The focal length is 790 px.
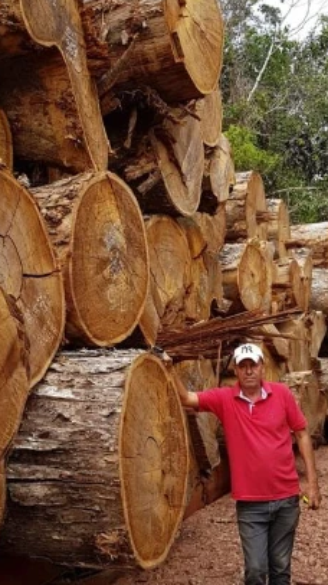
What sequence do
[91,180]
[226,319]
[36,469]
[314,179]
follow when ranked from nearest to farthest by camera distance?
[36,469]
[91,180]
[226,319]
[314,179]

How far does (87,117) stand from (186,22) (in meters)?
1.00

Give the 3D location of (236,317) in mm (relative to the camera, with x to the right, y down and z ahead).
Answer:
(471, 164, 5128)

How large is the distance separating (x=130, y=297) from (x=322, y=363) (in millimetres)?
4739

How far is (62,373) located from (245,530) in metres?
1.16

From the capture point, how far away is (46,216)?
3381 millimetres

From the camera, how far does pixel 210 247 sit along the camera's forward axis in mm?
5740

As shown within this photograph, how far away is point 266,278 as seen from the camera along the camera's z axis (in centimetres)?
662

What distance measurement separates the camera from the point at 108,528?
9.62ft

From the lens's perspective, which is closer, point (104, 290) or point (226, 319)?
point (104, 290)

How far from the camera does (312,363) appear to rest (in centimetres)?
783

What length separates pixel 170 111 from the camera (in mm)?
4603

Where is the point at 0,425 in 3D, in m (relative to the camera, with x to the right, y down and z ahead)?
(-0.49, 0.40, 2.37)

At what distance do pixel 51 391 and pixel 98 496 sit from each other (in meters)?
0.47

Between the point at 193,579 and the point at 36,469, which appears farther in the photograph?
the point at 193,579

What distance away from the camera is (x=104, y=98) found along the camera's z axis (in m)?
4.31

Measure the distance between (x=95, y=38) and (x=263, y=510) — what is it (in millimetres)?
2467

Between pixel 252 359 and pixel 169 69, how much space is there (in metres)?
1.70

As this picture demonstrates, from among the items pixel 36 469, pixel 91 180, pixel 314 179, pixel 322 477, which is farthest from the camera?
pixel 314 179

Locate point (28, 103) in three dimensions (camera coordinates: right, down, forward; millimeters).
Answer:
(-653, -907, 3826)

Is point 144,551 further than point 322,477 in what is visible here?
No

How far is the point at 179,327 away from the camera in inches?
191

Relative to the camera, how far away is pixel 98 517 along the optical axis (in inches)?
116
